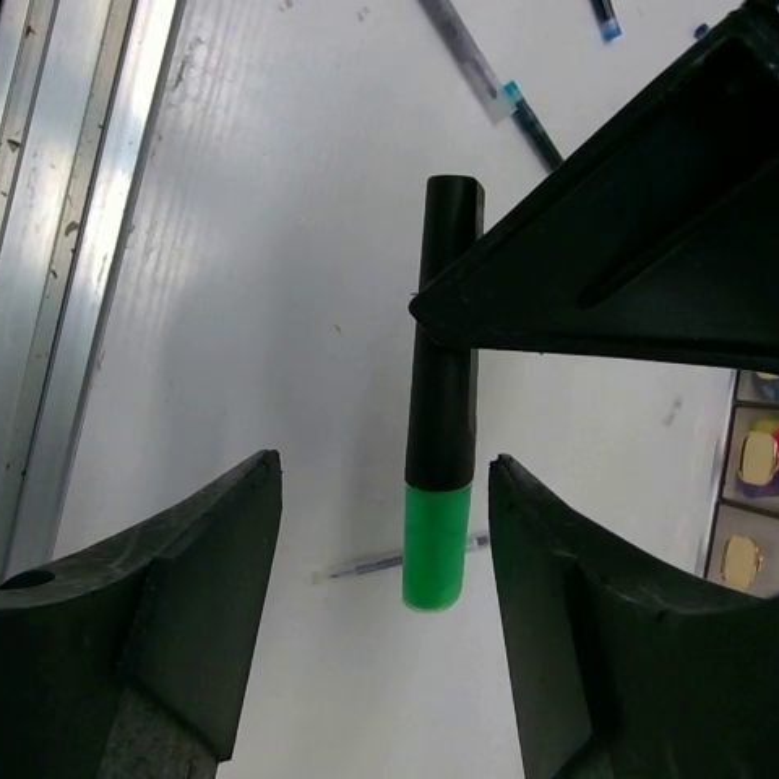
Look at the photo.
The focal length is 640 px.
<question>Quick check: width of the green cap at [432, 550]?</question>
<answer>My estimate is 0.016m.</answer>
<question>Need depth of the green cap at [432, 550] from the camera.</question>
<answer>I'd say 0.155m.</answer>
